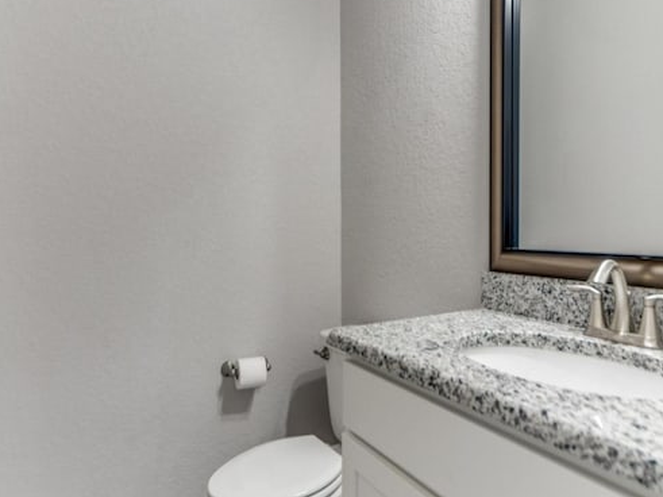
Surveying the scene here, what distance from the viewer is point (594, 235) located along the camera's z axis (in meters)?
1.03

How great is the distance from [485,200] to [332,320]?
833 millimetres

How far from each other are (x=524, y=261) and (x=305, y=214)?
2.83 feet

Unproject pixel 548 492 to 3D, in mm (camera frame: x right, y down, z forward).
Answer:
(251, 282, 532)

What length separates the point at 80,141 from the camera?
132cm

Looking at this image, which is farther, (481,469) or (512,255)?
(512,255)

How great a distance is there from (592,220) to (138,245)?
1.27m

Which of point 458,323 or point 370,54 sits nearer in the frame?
point 458,323

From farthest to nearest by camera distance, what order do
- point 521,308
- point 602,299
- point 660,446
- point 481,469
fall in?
point 521,308, point 602,299, point 481,469, point 660,446

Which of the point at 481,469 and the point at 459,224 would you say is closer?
the point at 481,469

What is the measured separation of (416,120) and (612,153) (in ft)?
1.95

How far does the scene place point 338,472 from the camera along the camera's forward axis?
129cm

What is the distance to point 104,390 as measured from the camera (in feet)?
4.54

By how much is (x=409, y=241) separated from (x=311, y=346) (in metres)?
0.61

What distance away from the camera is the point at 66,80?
51.0 inches

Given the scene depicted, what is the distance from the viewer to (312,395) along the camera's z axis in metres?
1.81

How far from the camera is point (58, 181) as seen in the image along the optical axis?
4.24 ft

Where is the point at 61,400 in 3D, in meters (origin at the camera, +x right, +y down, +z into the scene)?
(-0.80, 0.45, 1.32)

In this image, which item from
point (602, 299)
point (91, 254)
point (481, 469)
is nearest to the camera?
point (481, 469)

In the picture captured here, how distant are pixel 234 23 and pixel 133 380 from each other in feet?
4.14

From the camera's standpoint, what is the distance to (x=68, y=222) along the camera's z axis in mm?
1308

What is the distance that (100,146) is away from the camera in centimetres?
135

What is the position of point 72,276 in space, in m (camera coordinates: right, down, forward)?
(-0.78, 0.08, 1.32)
